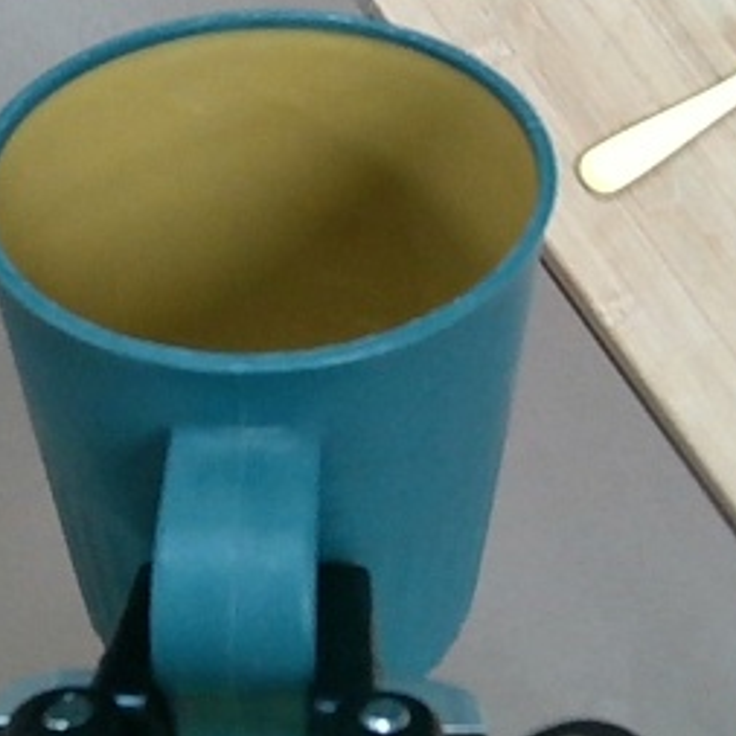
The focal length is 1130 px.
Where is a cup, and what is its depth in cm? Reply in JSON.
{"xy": [260, 228], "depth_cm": 20.2}
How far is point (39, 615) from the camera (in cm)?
47.6
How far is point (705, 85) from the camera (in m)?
0.54
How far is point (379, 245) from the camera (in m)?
0.20
